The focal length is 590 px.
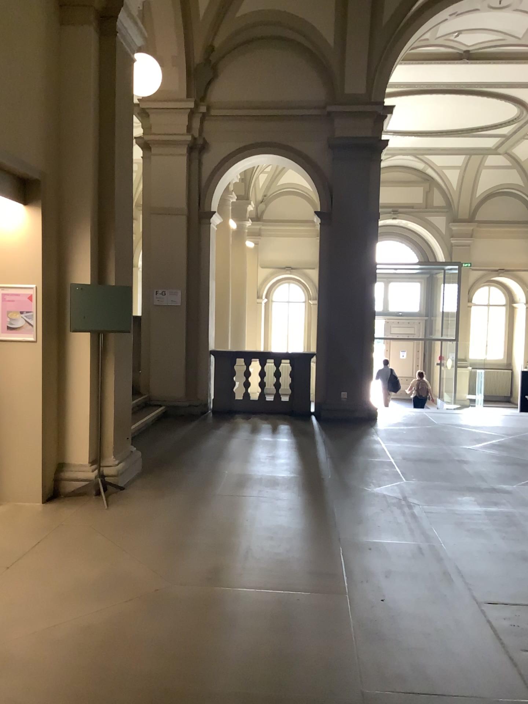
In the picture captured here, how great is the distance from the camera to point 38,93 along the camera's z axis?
15.5 ft

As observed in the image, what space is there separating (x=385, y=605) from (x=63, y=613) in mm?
1705

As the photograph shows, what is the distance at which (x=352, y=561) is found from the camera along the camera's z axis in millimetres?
3766

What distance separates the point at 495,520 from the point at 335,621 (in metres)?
2.11

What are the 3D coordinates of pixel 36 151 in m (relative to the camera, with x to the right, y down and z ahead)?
(-1.83, -1.56, 4.73)

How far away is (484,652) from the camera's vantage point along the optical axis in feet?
9.10

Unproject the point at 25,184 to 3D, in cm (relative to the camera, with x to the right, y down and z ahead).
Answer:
(-188, -126, 462)

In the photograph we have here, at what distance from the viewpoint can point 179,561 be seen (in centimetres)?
370

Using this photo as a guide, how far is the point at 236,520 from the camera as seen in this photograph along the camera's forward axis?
4.47 m

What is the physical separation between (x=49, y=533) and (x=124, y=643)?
5.25ft

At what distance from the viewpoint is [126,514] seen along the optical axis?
455 cm

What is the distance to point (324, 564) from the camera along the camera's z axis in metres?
3.71

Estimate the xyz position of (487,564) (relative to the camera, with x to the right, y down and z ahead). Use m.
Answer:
(1.43, 1.40, 3.75)

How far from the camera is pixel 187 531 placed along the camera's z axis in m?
4.22

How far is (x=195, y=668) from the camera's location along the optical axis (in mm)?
2570
